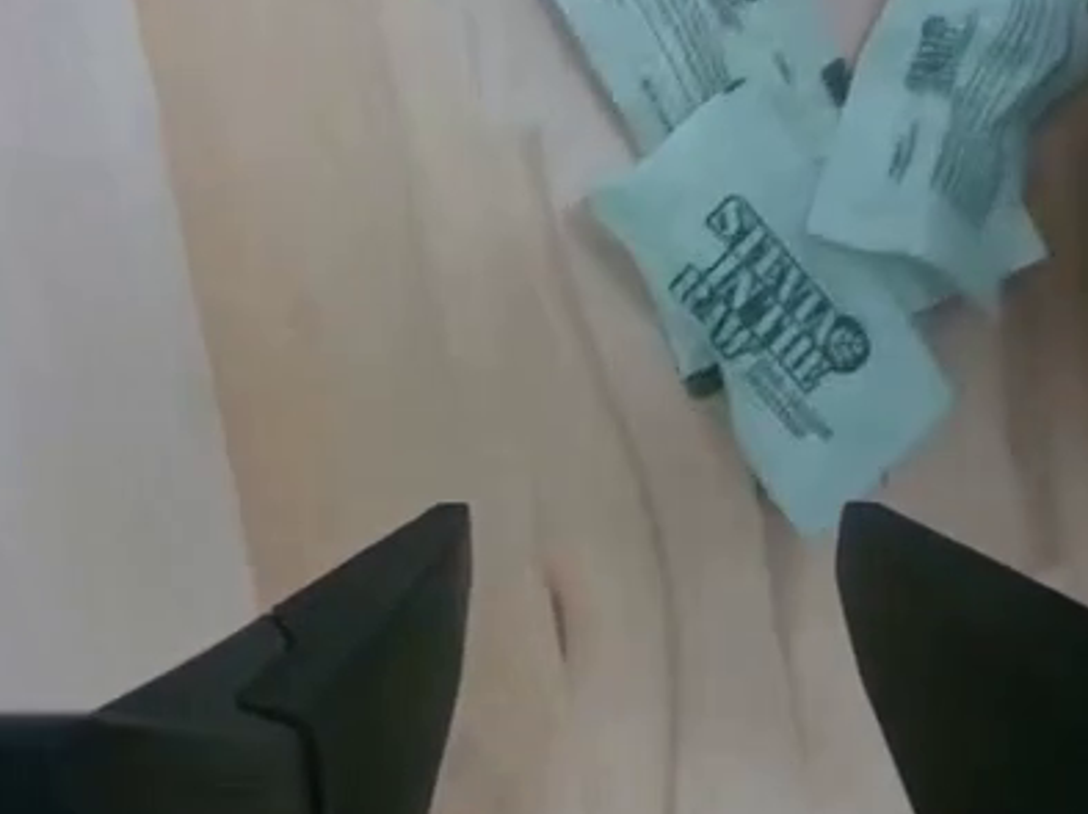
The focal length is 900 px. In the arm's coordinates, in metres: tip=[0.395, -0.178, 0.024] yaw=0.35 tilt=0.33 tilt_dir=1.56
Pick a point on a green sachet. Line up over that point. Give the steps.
Green sachet: pixel (835, 382)
Where the gripper would land: (616, 489)
Error right in the image ~ 0.033 m
Error up in the image ~ 0.017 m
Image right, in the arm's axes = (cos(yaw), sin(yaw)) = (cos(0.35), sin(0.35)) = (0.939, 0.343)
Image up, in the arm's axes = (-sin(yaw), cos(yaw)) = (-0.343, 0.939)
Move = error right * image right + error up * image up = 0.033 * (0.939, 0.343) + 0.017 * (-0.343, 0.939) = (0.025, 0.027) m
Goal = tip + move = (0.395, -0.178) + (0.025, 0.027) = (0.420, -0.151) m
Length of the move = sqrt(0.025**2 + 0.027**2) = 0.037 m
Lined up before the move (within 0.02 m)? 0.037 >= 0.02, so no
